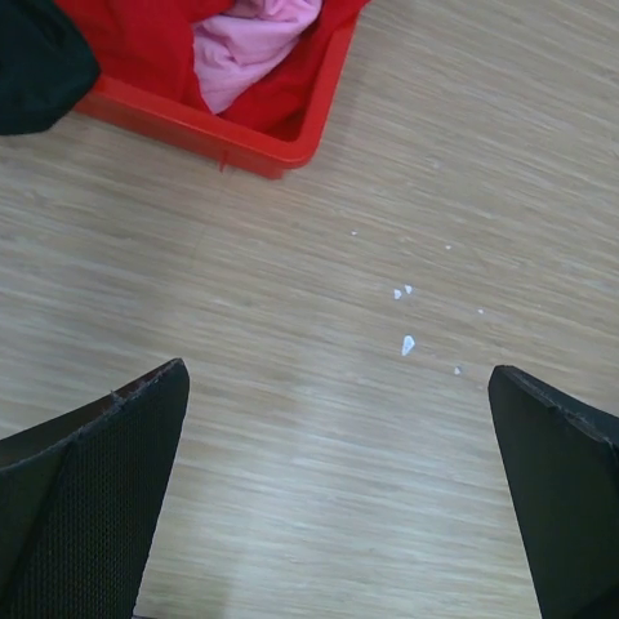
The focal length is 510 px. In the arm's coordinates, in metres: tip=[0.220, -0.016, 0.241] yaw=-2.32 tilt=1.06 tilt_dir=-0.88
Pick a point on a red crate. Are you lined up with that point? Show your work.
Red crate: at (271, 154)
Where the gripper would land, going straight down: (274, 388)
Offset right in the picture: about -0.012 m
Offset up in the picture: about 0.142 m
Picture right, in the arm's axes = (cos(yaw), sin(yaw)) = (cos(-2.32), sin(-2.32)) = (-0.681, -0.732)
Picture up, in the arm's axes = (-sin(yaw), cos(yaw)) = (0.732, -0.681)
Move = offset right * picture right + offset up * picture up = -0.012 * (-0.681, -0.732) + 0.142 * (0.732, -0.681) = (0.112, -0.088) m
New position = tip + move = (0.220, -0.016) + (0.112, -0.088) = (0.332, -0.104) m
Distance to move = sqrt(0.112^2 + (-0.088)^2) = 0.142 m
Lined up (within 0.02 m)? 0.142 >= 0.02, so no
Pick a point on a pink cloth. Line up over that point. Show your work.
Pink cloth: at (240, 44)
Where the gripper would land, going straight down: (274, 388)
Offset right in the picture: about -0.033 m
Offset up in the picture: about 0.228 m
Picture right, in the arm's axes = (cos(yaw), sin(yaw)) = (cos(-2.32), sin(-2.32)) = (-0.681, -0.732)
Picture up, in the arm's axes = (-sin(yaw), cos(yaw)) = (0.732, -0.681)
Move = offset right * picture right + offset up * picture up = -0.033 * (-0.681, -0.732) + 0.228 * (0.732, -0.681) = (0.189, -0.131) m
New position = tip + move = (0.220, -0.016) + (0.189, -0.131) = (0.409, -0.147) m
Distance to move = sqrt(0.189^2 + (-0.131)^2) = 0.230 m
Already lined up (within 0.02 m)? 0.230 >= 0.02, so no
